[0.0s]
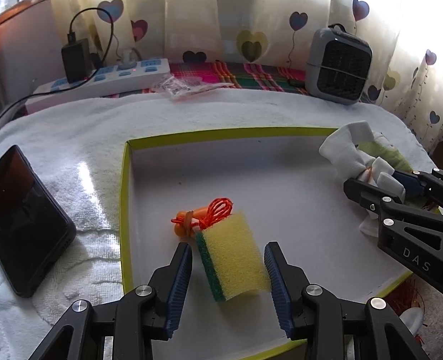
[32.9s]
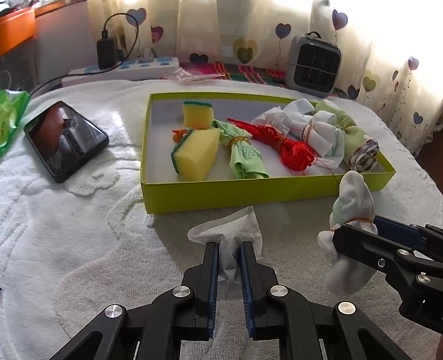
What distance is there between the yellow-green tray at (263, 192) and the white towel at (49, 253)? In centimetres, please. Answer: 18.4 centimeters
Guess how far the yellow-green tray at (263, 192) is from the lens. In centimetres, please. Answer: 17.3 centimeters
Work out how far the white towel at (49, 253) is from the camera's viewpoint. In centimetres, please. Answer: 13.0 centimeters
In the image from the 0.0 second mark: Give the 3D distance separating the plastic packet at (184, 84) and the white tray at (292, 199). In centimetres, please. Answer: 19.3 centimeters
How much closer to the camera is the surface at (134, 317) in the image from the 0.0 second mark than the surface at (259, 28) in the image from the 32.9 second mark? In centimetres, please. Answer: 37.7 centimeters
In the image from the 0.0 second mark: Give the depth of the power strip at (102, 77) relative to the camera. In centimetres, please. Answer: 27.4 centimeters
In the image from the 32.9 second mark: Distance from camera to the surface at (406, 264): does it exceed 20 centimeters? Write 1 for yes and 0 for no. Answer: 0
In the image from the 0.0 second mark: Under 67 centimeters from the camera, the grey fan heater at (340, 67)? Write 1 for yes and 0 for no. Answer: 1
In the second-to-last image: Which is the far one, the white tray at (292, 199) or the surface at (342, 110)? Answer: the surface at (342, 110)
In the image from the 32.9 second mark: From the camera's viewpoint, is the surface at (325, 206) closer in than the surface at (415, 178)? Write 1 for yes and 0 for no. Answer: 1
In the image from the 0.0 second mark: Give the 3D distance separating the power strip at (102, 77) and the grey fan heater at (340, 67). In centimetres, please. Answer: 37.8 centimeters
